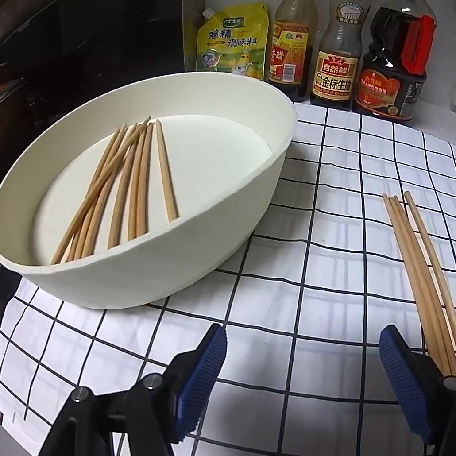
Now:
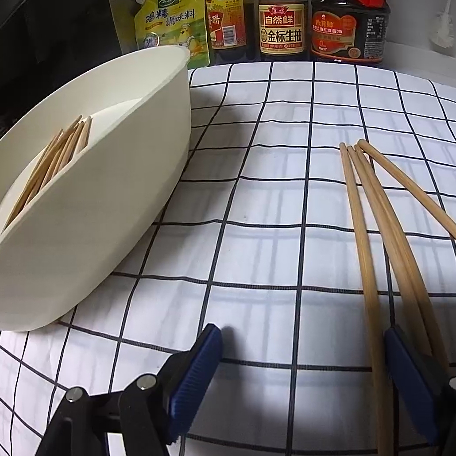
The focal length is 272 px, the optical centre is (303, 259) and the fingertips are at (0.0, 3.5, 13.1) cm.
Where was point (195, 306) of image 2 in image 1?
[293, 300]
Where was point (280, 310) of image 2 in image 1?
[354, 307]
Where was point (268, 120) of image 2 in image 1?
[328, 163]
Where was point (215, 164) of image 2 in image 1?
[293, 194]
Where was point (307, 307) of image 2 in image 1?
[372, 306]
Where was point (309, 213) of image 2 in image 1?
[367, 244]
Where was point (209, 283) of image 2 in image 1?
[302, 285]
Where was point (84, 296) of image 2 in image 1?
[185, 286]
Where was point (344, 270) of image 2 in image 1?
[393, 286]
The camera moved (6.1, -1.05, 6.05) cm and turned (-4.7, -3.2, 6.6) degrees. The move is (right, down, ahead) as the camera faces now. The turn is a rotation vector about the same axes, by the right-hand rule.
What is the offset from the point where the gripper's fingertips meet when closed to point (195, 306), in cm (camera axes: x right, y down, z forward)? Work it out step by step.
Match in image 1: (293, 300)
Lens distortion: small
Without the rotation = (293, 300) rotated by (4.7, 3.2, -6.6) degrees = (312, 277)
Parallax in x = 312 - 195 = 117 px
Pixels from centre = 312 - 303 = 9 px
Depth = (focal length * move right - pixels from centre * move ahead) / parallax = (272 * 6.1 - 9 * 6.05) / 117 = (1659.2 - 54.45) / 117 = 1604.75 / 117 = 13.7 cm
Right of the camera ≈ -5.9 cm
Down from the camera ≈ 2.6 cm
From the fingertips = (right, down, depth) - fingertips = (-5.9, 2.6, 13.7) - (0.0, 3.5, 13.1) = (-5.9, -0.9, 0.6) cm
Between the fingers? no
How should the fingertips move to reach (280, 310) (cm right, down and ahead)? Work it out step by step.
Match in image 1: (354, 307)
Lens distortion: small
Without the rotation = (354, 307) rotated by (4.7, 3.2, -6.6) degrees = (373, 278)
Parallax in x = 373 - 280 = 93 px
Pixels from centre = 373 - 303 = 70 px
Depth = (focal length * move right - pixels from centre * move ahead) / parallax = (272 * 6.1 - 70 * 6.05) / 93 = (1659.2 - 423.5) / 93 = 1235.7 / 93 = 13.3 cm
Right of the camera = (x - centre x) * depth / focal length = (280 - 303) * 13.3 / 272 = -1.1 cm
Down from the camera = (y - centre y) * depth / focal length = (310 - 259) * 13.3 / 272 = 2.5 cm
From the fingertips = (right, down, depth) - fingertips = (-1.1, 2.5, 13.3) - (0.0, 3.5, 13.1) = (-1.1, -1.0, 0.2) cm
Between the fingers? yes
